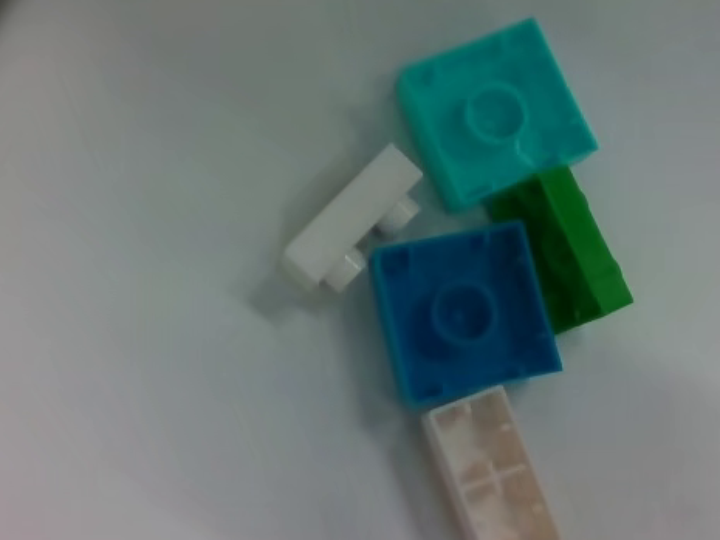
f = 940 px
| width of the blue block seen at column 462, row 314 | 1.3 inches |
